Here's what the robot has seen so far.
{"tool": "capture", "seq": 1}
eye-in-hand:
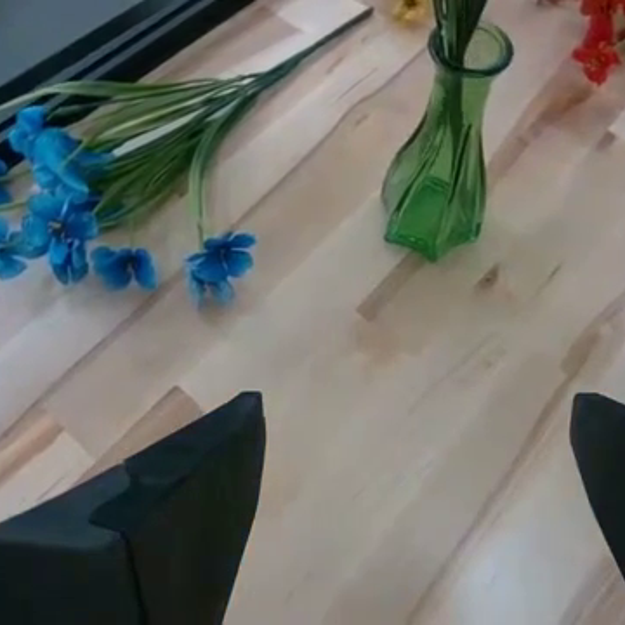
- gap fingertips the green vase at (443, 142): 21 centimetres
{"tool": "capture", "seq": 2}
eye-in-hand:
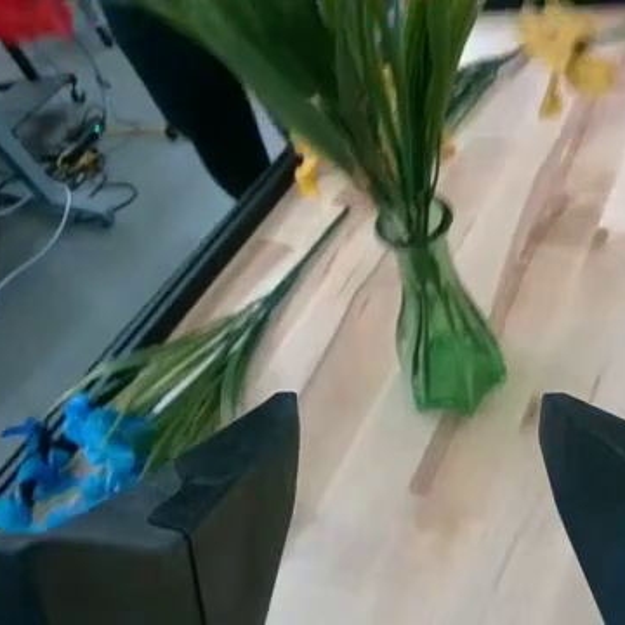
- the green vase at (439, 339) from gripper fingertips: 20 centimetres
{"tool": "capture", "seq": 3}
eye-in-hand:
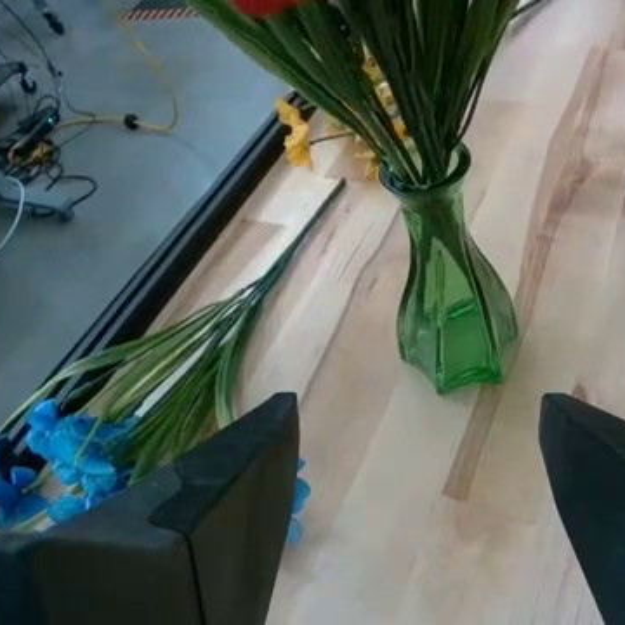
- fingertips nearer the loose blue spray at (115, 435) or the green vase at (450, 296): the green vase
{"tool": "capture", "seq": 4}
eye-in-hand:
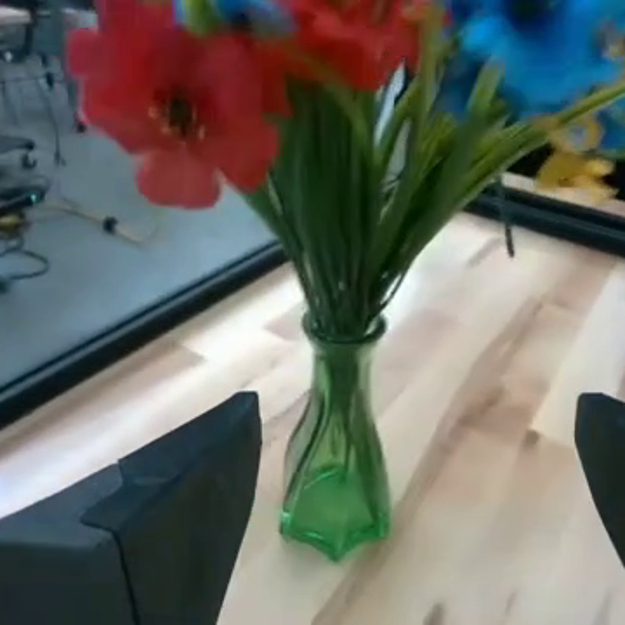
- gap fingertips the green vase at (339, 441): 16 centimetres
